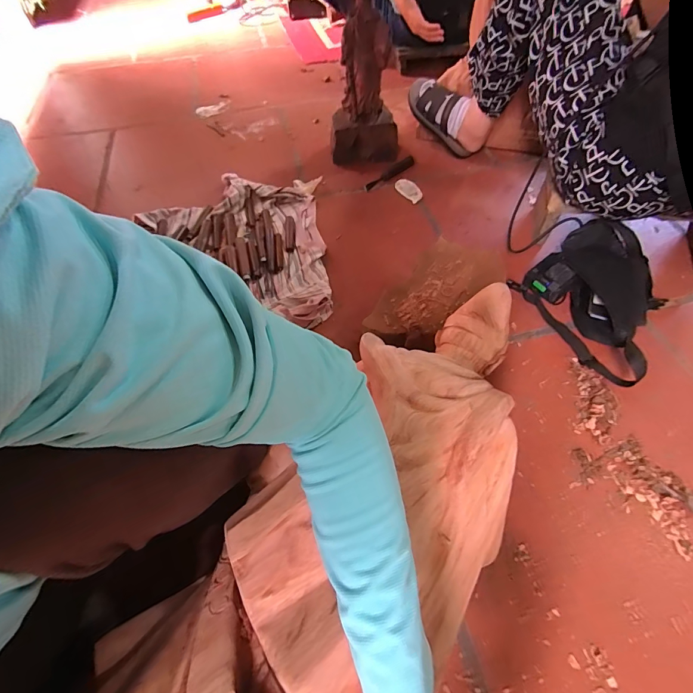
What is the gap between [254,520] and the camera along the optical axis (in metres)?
0.286

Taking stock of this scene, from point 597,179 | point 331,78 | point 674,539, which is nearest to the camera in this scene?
point 674,539

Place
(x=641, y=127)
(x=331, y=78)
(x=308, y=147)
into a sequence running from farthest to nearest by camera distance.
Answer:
1. (x=331, y=78)
2. (x=308, y=147)
3. (x=641, y=127)

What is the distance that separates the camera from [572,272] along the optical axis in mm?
702

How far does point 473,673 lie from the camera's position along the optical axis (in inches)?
16.57

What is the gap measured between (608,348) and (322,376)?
2.124ft

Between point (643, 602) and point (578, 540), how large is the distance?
8.8cm

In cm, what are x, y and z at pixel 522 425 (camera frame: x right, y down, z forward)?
(27.6, 12.4, 58.0)

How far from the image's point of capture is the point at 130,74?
60.91 inches

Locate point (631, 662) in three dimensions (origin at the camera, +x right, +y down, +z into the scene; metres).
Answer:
(0.328, 0.363, 0.425)

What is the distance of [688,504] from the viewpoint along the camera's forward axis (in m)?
0.509

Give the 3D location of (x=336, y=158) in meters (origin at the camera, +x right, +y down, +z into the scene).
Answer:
(-0.027, -0.522, 1.026)

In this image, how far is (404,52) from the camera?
137.2 cm

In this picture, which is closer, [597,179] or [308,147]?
[597,179]

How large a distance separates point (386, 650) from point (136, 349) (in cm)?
19.4

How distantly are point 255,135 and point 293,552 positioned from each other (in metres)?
1.197

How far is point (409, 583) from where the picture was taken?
21.4 cm

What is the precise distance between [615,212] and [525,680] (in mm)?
712

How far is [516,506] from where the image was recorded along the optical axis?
1.687 feet

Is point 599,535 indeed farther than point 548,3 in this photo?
No

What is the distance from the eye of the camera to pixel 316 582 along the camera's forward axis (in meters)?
0.295

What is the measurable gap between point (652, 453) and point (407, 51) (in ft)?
4.967

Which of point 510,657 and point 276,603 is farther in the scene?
point 510,657
